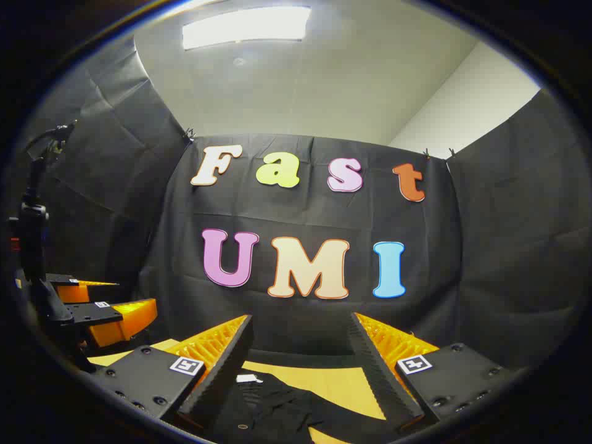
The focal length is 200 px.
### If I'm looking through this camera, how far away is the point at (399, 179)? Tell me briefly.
Maybe 104.4 cm.

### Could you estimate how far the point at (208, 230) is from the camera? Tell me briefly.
Somewhere near 92.6 cm.

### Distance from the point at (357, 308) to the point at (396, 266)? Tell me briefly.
Best guess: 28.6 cm.

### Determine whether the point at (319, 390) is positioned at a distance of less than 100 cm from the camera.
yes

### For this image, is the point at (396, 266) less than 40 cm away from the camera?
no

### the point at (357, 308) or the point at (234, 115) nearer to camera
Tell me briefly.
The point at (357, 308) sits closer.

